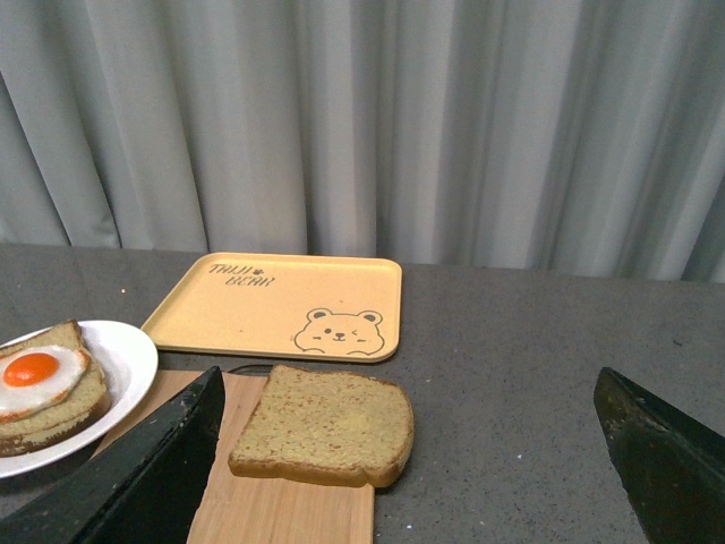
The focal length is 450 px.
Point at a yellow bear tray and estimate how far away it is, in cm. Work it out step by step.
Pixel: (250, 319)
Edge pixels: (163, 301), (400, 312)
Size in pixels = √((400 - 163)² + (312 - 301)²) = 237 px
Real size ≈ 31.6 cm
Distance from the camera = focal length × real size / size in pixels = 450 × 31.6 / 237 = 60.0 cm
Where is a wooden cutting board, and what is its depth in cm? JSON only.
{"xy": [284, 511], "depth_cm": 34.0}
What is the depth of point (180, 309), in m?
0.600
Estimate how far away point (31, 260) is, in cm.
72.4
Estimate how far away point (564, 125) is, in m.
0.603
